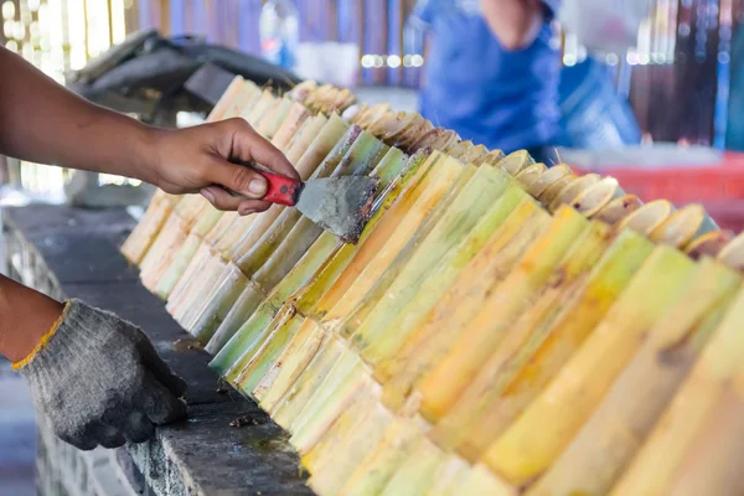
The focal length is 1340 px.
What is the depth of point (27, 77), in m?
1.849
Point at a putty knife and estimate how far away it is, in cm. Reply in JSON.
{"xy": [326, 200], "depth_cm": 157.6}
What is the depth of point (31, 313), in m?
1.578
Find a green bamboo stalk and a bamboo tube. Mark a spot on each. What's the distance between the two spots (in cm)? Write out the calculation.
Green bamboo stalk: at (320, 275), depth ~ 156.2 cm
Bamboo tube: at (330, 277), depth ~ 154.5 cm
Difference across the image ~ 1.2 cm
Depth difference = 156.2 - 154.5 = 1.7 cm
Distance = sqrt(difference across the image**2 + depth difference**2) = sqrt(1.2**2 + 1.7**2) = 2.1 cm
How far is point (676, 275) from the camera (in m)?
1.169
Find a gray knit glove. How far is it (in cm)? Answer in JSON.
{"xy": [102, 381], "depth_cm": 152.8}
